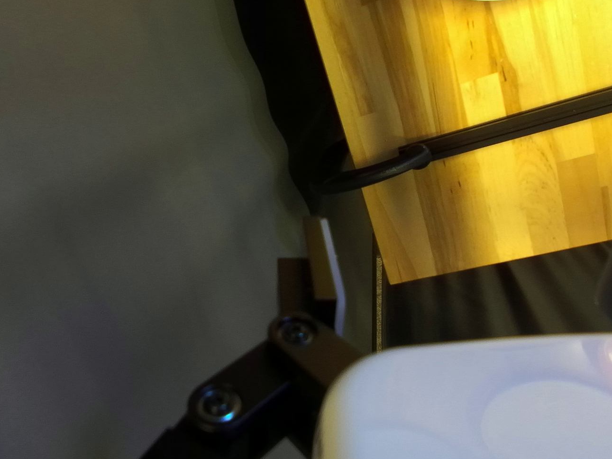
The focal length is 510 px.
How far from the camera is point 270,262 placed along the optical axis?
1.470 ft

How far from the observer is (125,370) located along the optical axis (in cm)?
28.5

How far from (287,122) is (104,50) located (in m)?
0.210

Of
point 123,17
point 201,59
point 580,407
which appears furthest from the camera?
point 201,59

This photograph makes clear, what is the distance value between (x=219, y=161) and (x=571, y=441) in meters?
0.370

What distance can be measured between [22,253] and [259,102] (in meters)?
0.295

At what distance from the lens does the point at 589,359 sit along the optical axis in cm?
8.0

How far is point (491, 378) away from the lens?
0.077 m

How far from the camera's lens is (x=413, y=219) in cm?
53.0

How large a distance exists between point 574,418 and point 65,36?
32.1 cm

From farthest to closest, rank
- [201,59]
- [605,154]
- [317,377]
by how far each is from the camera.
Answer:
1. [605,154]
2. [201,59]
3. [317,377]

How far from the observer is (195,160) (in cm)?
38.4

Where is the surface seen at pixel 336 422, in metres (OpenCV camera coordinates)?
(0.004, 0.027, 0.072)

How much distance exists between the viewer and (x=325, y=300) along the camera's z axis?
11.0 cm

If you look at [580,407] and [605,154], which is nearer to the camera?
[580,407]

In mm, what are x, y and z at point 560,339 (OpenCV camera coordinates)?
(40, 17, 85)

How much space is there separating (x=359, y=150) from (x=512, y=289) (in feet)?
0.681

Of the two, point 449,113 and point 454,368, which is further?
point 449,113

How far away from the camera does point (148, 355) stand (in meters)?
0.302

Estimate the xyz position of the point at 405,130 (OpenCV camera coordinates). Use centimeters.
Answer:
(9.2, -9.3, 48.8)

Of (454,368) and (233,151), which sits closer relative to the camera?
(454,368)

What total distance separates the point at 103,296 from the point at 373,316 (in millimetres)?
319

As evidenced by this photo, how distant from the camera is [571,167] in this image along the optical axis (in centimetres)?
50.1
